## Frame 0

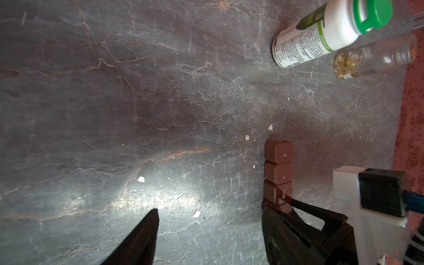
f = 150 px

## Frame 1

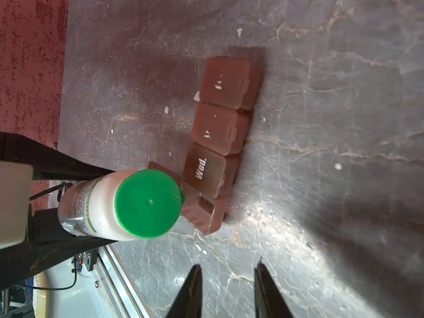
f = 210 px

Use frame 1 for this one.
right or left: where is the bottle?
left
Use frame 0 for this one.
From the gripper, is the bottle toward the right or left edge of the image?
right
